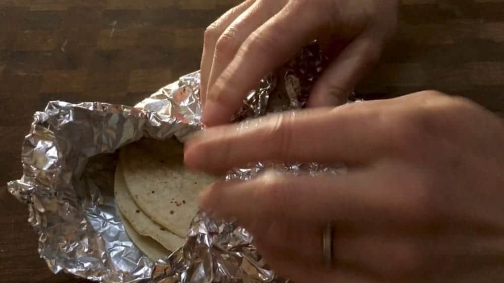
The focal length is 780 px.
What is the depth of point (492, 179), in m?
0.349
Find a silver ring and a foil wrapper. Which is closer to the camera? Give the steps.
Silver ring: at (327, 245), depth ≈ 35.4 cm
Foil wrapper: at (90, 167), depth ≈ 50.8 cm
Compare the depths: 35.4 < 50.8
Closer to the camera: silver ring
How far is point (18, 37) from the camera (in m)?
0.657
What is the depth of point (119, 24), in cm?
66.4
